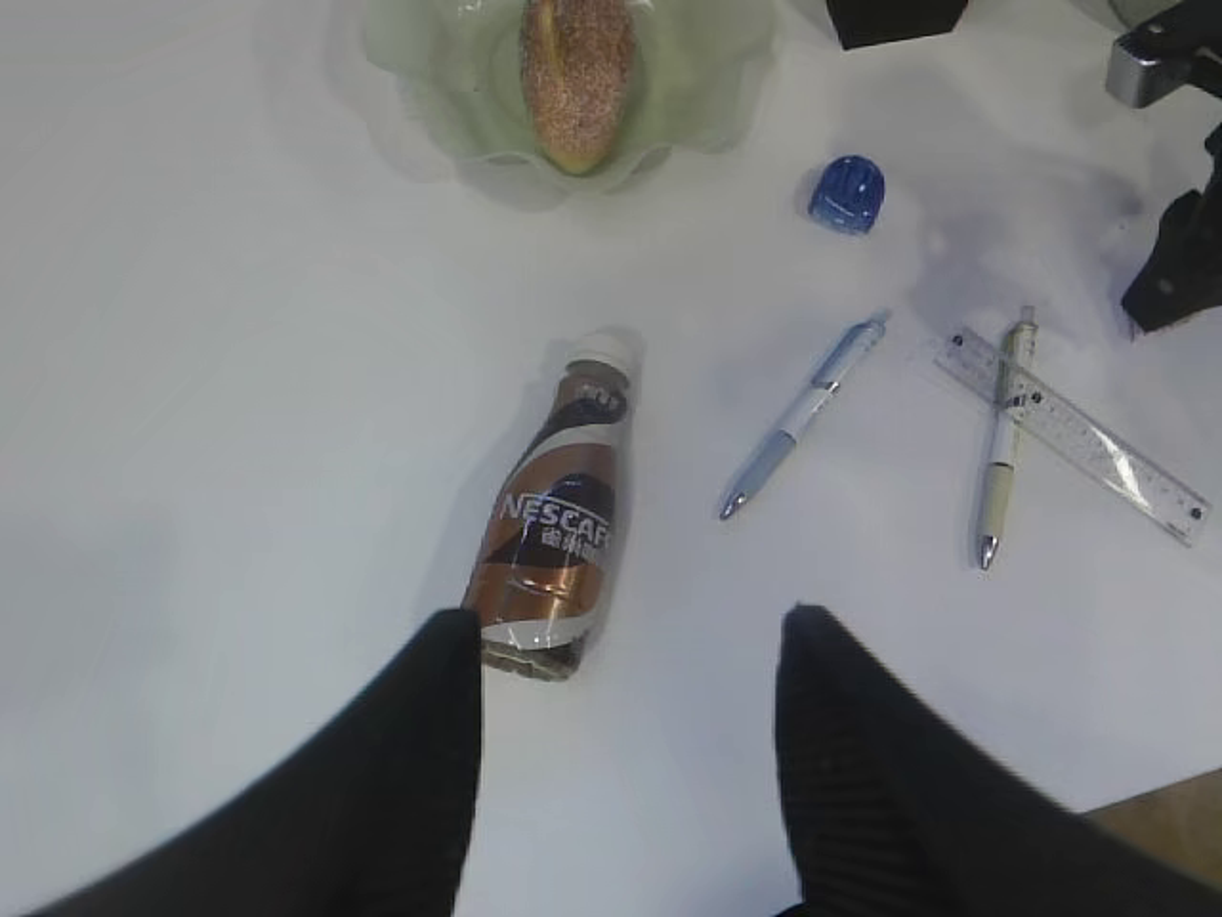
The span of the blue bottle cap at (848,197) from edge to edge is 35 mm.
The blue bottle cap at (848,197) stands 18 mm high.
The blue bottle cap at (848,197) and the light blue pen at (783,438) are 143 mm apart.
